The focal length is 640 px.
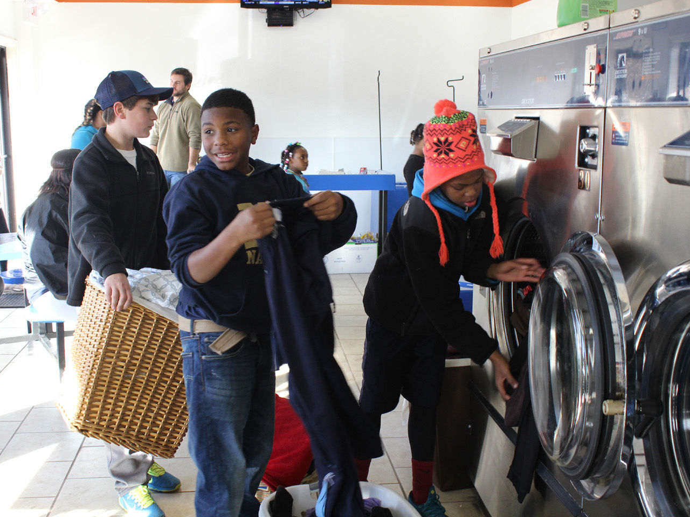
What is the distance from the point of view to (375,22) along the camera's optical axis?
23.2ft

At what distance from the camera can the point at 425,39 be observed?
7165 millimetres

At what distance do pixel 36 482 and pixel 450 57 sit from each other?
613 centimetres

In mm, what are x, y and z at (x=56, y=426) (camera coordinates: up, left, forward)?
(-811, 1393, 3075)

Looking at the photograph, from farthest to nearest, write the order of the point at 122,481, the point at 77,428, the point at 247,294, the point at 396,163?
1. the point at 396,163
2. the point at 122,481
3. the point at 77,428
4. the point at 247,294

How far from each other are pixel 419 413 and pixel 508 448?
32 cm

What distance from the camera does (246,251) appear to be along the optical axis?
1.67m

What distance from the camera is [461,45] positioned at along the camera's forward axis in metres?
7.24

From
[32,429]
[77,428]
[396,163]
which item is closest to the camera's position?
[77,428]

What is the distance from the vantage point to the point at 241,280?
1.67m

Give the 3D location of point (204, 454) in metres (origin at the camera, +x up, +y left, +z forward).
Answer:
(-0.53, 0.38, 1.73)

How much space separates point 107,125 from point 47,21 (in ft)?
17.9

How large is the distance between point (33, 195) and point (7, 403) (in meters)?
4.44

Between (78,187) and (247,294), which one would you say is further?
(78,187)

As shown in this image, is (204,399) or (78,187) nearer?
(204,399)

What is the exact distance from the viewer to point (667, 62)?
1259 mm

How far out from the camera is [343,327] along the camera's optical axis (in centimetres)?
472

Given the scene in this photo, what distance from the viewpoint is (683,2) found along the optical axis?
1.21 metres

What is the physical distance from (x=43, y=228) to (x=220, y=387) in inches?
71.4

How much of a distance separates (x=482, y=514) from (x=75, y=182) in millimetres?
1863

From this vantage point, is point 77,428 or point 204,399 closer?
point 204,399

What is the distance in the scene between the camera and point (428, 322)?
2.09 meters

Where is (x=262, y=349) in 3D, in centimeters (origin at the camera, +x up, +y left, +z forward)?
(-26, 23, 182)
